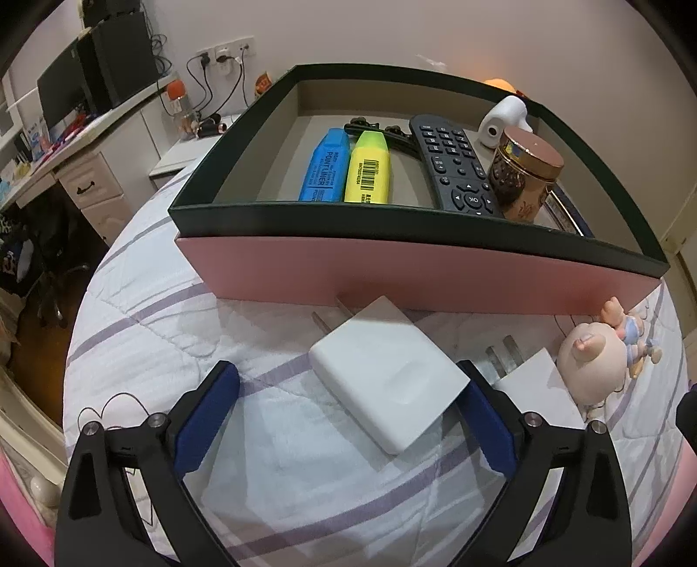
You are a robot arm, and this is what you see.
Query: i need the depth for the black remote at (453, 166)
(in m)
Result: Close to 0.150 m.
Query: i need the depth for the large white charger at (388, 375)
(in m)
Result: Close to 0.089 m.
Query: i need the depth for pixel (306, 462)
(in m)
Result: Close to 0.088 m.
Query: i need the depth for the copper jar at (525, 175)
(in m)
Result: Close to 0.123 m.
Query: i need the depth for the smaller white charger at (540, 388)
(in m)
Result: Close to 0.085 m.
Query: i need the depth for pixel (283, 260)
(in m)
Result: Close to 0.099 m.
